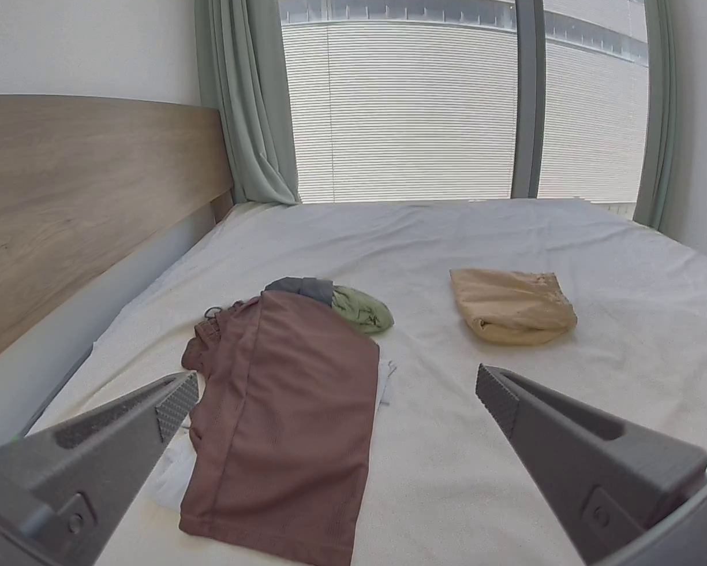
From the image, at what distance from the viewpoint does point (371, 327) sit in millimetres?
577

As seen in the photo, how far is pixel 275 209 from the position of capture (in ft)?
4.22

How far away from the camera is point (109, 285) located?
572 millimetres

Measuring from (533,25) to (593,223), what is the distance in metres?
1.07

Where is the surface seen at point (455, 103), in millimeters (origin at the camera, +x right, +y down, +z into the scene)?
(559, -920, 1360)

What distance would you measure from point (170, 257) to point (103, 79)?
550 millimetres

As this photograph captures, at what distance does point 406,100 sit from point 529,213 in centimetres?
81.5

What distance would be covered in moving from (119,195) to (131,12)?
581 millimetres

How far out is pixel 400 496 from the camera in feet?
1.04

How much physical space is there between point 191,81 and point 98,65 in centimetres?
56.4

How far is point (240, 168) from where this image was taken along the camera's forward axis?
1252 mm

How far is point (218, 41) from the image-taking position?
37.14 inches

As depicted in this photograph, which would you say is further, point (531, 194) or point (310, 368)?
point (531, 194)

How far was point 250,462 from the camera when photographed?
31.0 cm

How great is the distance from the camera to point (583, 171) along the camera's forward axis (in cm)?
148.1

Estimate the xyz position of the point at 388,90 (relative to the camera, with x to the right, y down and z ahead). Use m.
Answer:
(0.188, -0.943, 1.295)

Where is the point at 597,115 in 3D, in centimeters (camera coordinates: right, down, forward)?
(148.7, -91.2, 132.1)

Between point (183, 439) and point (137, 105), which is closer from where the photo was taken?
point (183, 439)

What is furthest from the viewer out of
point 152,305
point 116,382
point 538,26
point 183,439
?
point 538,26

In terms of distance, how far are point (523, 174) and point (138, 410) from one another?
6.193 feet

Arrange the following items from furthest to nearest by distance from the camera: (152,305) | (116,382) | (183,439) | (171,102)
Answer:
(171,102)
(152,305)
(116,382)
(183,439)

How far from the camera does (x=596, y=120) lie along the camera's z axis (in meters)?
1.34

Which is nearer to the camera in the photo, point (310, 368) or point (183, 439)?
point (183, 439)
